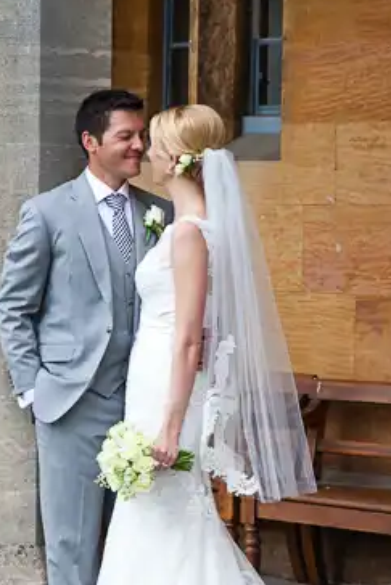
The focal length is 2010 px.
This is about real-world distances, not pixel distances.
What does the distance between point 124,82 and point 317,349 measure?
1.92 m

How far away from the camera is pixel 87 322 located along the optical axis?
246 inches

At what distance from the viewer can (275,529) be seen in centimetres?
933

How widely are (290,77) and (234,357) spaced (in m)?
3.85

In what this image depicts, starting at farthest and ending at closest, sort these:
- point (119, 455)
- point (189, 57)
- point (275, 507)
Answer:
point (189, 57) > point (275, 507) > point (119, 455)

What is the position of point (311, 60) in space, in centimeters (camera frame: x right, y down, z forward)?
(55, -110, 952)

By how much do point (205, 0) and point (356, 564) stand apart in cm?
292

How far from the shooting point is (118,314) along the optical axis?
20.6 ft

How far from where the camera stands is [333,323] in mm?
9426

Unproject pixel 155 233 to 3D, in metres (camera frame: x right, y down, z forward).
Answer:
(-0.13, -0.18, 6.30)

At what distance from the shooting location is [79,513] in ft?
20.7

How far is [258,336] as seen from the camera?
235 inches

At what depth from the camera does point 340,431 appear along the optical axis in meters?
9.34

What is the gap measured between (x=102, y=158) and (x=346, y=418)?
338 cm

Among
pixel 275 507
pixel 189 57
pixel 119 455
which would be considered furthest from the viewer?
pixel 189 57

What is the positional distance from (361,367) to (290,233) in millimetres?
752

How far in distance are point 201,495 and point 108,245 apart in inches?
34.4

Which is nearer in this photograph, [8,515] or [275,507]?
[8,515]

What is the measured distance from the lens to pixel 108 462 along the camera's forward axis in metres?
5.81

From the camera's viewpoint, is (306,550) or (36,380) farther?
(306,550)

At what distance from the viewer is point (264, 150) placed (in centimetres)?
986

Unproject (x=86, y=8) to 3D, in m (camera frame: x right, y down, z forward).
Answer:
(-0.35, -0.91, 6.48)
